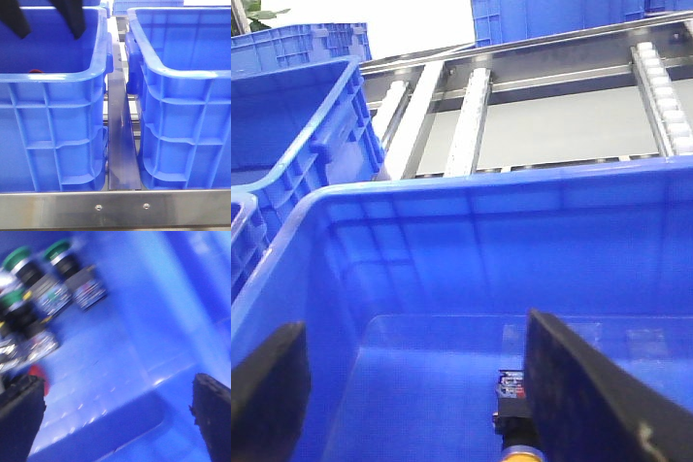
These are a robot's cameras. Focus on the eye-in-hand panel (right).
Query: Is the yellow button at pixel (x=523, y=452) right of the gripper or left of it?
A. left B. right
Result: B
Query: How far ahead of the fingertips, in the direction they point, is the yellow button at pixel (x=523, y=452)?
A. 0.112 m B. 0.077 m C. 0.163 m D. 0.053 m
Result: C
